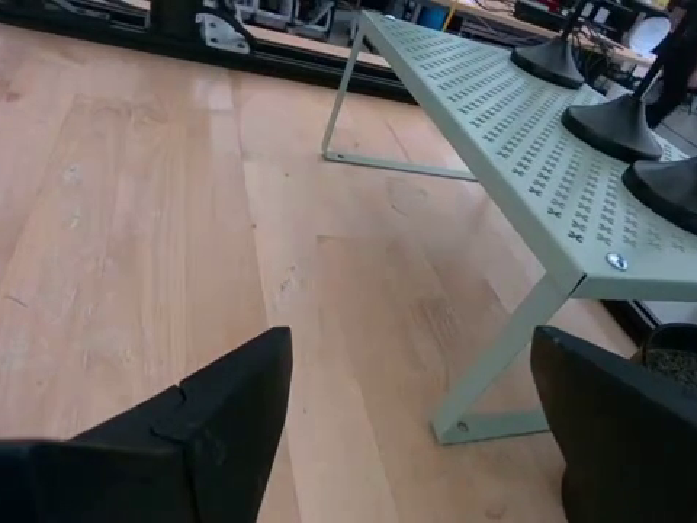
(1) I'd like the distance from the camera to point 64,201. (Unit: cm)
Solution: 31.9
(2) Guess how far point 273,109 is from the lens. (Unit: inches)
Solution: 20.4
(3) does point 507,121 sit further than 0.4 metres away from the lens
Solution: no
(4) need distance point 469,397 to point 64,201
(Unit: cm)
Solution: 28.5
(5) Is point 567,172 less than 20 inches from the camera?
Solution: yes
